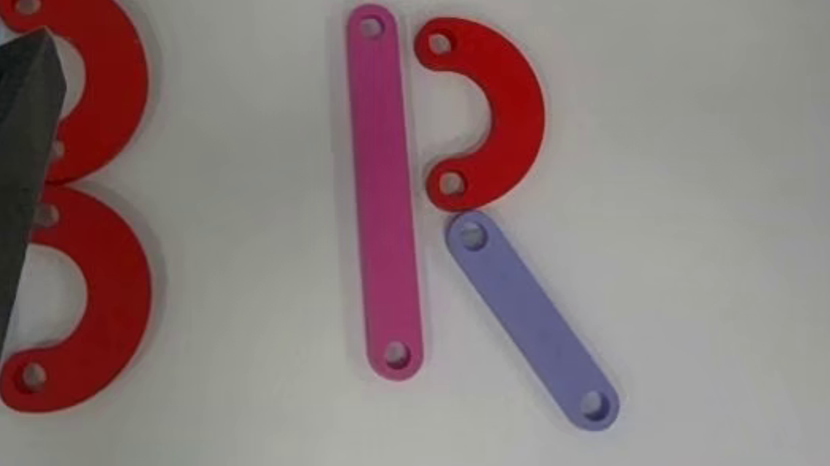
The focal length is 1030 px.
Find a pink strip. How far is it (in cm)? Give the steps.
Pixel: (389, 270)
Edges: (370, 5), (396, 379)
Span in the image = √((396 − 370)² + (379 − 5)²) = 375 px
Physical span ≈ 13.0 cm
Distance = focal length × physical span ÷ span in the image = 1030 × 13.0 ÷ 375 = 35.7 cm
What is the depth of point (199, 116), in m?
0.351
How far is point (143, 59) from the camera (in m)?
0.346
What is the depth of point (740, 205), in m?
0.377
